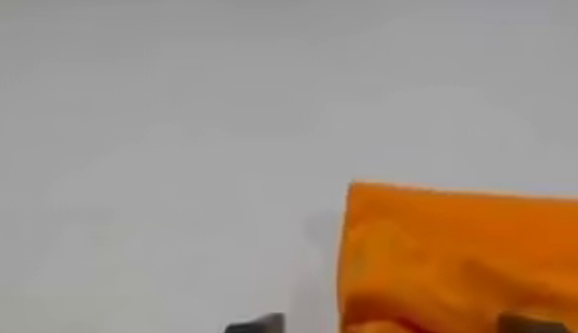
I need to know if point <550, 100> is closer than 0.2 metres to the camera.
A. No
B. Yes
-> A
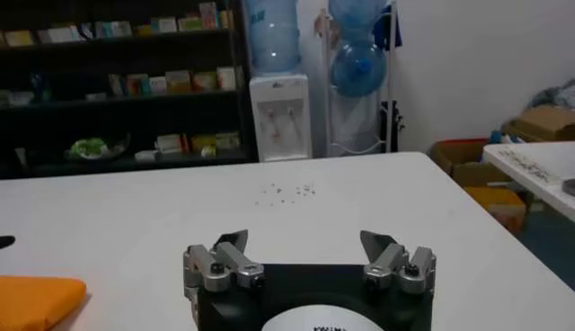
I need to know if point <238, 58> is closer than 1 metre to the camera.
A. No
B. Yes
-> A
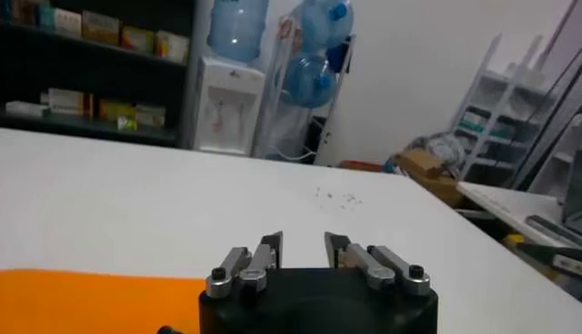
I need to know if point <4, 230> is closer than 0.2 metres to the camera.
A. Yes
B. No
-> B
